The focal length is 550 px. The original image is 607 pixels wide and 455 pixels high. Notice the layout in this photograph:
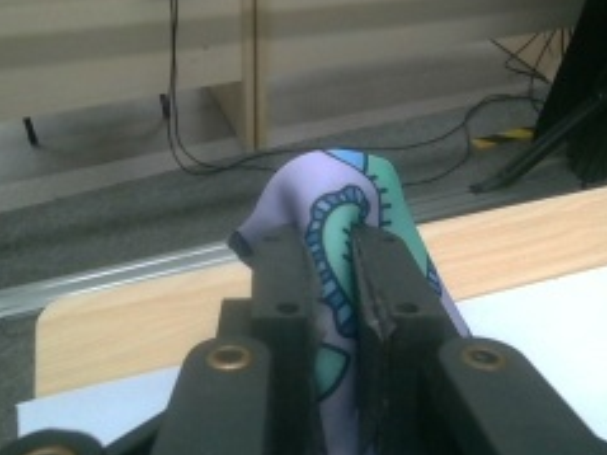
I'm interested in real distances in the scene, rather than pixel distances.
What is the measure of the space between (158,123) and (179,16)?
0.505 m

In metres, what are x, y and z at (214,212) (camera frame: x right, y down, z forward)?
(-0.238, -0.040, 1.454)

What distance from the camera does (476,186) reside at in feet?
5.171

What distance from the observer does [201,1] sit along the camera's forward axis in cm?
126.8

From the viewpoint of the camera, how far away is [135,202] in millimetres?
1457

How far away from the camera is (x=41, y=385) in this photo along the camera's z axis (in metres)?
0.368

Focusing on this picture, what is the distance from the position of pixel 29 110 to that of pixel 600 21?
1.335 m

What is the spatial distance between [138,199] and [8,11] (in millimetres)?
542

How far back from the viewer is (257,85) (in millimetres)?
1494

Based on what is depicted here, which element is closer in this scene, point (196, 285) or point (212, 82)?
point (196, 285)

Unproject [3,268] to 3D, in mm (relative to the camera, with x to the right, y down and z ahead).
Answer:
(-711, 96, 1262)

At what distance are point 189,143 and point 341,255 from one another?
1610 mm

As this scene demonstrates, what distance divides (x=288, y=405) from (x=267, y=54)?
4.755 feet

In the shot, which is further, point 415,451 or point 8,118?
point 8,118

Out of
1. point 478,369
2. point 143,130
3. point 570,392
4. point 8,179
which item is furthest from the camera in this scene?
point 143,130

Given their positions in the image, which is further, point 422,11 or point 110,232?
point 422,11

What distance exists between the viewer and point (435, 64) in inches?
82.10

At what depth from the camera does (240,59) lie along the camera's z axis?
4.631 feet

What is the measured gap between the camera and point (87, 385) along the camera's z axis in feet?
1.215

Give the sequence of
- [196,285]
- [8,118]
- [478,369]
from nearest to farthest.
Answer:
[478,369] → [196,285] → [8,118]

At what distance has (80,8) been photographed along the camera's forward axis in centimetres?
116.1

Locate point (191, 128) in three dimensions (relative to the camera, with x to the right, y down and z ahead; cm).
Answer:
(-35.1, -30.8, 170.6)

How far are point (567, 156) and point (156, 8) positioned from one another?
1.194 metres
